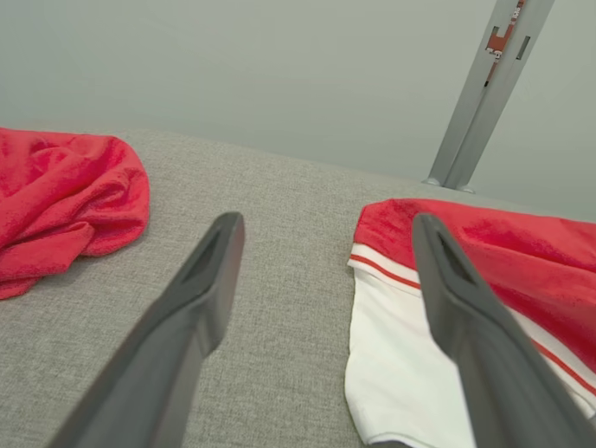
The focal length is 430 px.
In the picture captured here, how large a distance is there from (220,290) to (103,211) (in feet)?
0.667

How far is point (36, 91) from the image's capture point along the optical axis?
70.7 centimetres

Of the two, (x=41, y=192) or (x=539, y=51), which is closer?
(x=41, y=192)

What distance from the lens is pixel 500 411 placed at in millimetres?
63

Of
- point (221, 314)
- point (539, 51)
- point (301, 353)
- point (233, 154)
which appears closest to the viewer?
point (221, 314)

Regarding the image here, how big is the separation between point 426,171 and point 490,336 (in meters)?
0.690

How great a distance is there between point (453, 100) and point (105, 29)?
0.556m

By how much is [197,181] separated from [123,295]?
13.0 centimetres

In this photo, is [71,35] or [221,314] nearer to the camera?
[221,314]

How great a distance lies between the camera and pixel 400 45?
616mm

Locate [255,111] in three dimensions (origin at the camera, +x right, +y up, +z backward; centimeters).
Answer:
(-6.9, 18.6, -69.2)

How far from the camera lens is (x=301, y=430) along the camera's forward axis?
0.627 ft

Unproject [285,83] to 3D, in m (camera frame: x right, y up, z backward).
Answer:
(-0.020, 0.224, -0.664)

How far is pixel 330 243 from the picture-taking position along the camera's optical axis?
30.1 cm

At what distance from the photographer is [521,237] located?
0.235 m

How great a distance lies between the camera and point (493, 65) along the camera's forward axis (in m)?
0.624

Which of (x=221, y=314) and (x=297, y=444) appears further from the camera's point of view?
(x=297, y=444)

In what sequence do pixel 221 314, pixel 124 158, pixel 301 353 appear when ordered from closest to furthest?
pixel 221 314
pixel 301 353
pixel 124 158

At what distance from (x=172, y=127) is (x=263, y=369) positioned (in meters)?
0.594

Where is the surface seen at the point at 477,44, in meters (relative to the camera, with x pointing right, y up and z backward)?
(0.267, 0.266, -0.606)

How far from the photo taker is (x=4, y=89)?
0.710m

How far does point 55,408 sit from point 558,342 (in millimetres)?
253

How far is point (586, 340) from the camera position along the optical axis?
22.0 centimetres
